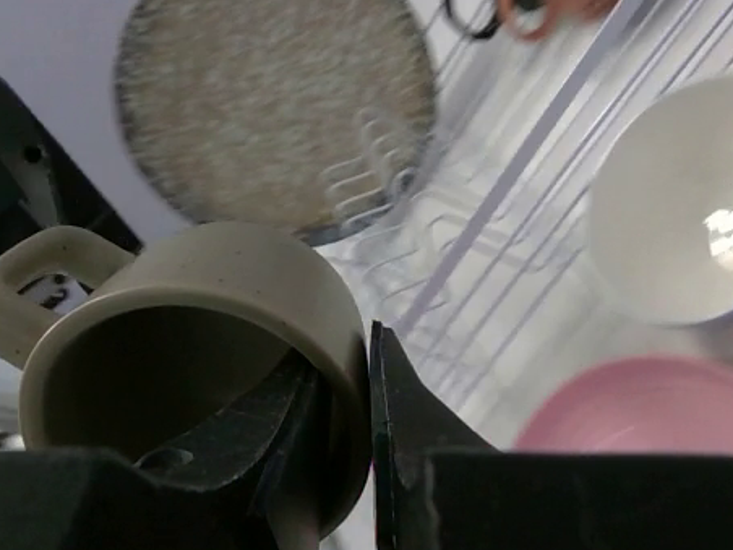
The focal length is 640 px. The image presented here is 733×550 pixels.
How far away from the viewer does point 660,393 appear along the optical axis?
1.064 feet

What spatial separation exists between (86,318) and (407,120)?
1.578ft

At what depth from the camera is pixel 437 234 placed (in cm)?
55.2

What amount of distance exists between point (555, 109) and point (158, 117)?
1.224 ft

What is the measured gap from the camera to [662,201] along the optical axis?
1.071ft

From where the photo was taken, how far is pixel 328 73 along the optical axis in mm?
547

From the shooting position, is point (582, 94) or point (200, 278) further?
point (582, 94)

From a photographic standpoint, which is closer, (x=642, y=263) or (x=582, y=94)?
(x=642, y=263)

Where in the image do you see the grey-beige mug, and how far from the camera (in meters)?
(192,344), 0.156 meters

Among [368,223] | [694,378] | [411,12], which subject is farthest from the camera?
[368,223]

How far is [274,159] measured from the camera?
0.582 metres

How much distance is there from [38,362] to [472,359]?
0.385m

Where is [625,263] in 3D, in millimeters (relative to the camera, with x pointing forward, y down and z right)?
(324, -6, 132)

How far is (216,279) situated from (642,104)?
0.370 m

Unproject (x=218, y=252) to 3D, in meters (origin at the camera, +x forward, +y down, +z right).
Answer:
(0.126, -0.005, -0.029)

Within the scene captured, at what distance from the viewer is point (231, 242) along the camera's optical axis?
0.430 feet

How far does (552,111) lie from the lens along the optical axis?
305 millimetres

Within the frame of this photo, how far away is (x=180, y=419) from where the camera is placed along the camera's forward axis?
0.156 meters
